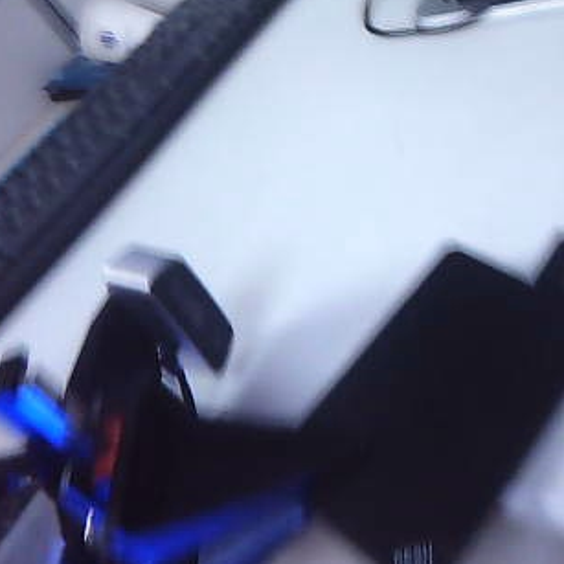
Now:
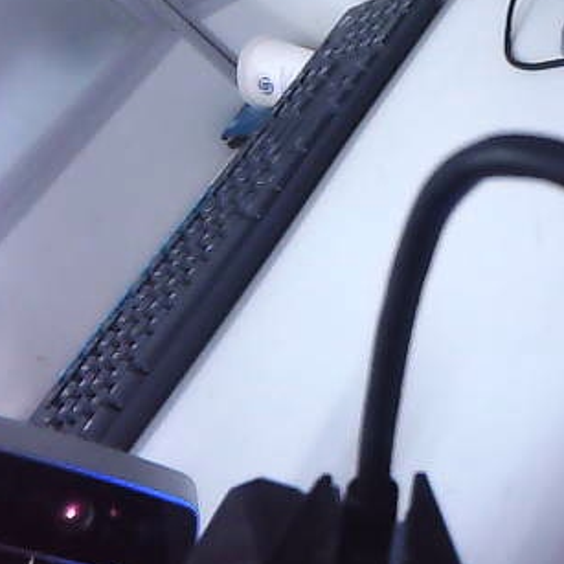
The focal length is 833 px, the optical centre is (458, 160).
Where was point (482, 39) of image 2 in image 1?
[337, 12]
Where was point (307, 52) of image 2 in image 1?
[152, 14]
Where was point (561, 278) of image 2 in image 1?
[417, 171]
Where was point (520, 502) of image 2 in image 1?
[391, 302]
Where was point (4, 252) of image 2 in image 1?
out of view
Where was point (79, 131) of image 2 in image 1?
out of view
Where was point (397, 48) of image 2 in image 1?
[258, 13]
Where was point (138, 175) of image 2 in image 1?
out of view
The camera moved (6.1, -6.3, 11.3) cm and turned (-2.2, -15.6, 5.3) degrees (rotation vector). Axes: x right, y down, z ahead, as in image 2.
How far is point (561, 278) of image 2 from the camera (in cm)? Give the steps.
Match in image 1: (417, 171)
Lens distortion: small
Without the rotation = (417, 171) rotated by (2.2, 15.6, -5.3) degrees = (646, 132)
Shift in y = 132 - 278 = -146 px
Pixels from centre = 132 - 160 = -28 px
Depth = (focal length · move down - pixels from centre · move ahead) / shift = (833 · (-6.3) - (-28) · 11.3) / (-146) = (-5247.9 - (-316.4)) / (-146) = -4931.5 / (-146) = 33.8 cm
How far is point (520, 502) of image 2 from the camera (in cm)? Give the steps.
Match in image 1: (391, 302)
Lens distortion: small
Without the rotation = (391, 302) rotated by (2.2, 15.6, -5.3) degrees = (632, 266)
Shift in y = 266 - 502 = -236 px
Pixels from centre = 266 - 160 = 106 px
Depth = (focal length · move down - pixels from centre · move ahead) / shift = (833 · (-6.3) - 106 · 11.3) / (-236) = (-5247.9 - 1197.8) / (-236) = -6445.7 / (-236) = 27.3 cm
